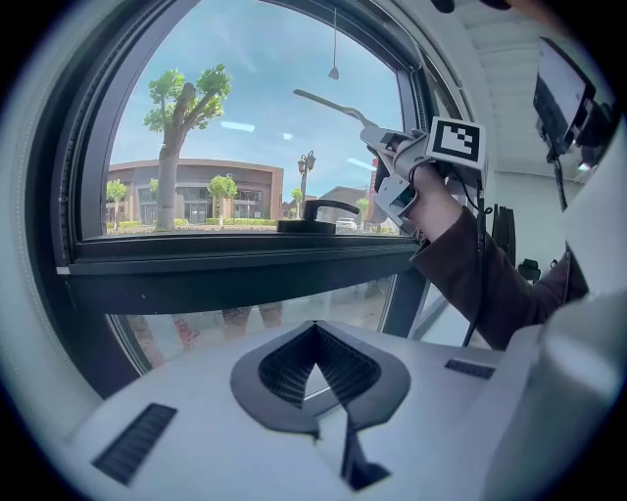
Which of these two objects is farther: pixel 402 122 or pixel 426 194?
pixel 402 122

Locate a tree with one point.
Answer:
[176,99]

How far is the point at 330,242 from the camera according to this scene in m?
0.28

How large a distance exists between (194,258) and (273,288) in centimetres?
11.9

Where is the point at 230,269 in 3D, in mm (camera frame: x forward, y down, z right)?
(185, 27, -112)

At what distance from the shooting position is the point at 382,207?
18.6 centimetres

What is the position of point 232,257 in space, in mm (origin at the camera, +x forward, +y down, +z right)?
(180, 11, -106)

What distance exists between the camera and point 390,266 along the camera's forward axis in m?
0.38

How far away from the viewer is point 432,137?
11.6 centimetres

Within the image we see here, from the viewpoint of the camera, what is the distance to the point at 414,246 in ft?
1.40

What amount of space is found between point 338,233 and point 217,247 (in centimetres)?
22.6

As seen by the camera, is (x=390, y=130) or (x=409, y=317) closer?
(x=390, y=130)

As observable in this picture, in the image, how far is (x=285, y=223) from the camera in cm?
24.9

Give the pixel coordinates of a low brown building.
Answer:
(195, 191)

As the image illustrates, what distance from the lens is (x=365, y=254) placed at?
0.31 metres

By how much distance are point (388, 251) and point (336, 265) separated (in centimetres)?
16.2

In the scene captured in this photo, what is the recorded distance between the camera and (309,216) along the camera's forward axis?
0.27 m

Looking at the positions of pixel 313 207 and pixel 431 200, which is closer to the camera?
pixel 431 200

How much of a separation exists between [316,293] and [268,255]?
0.385 ft
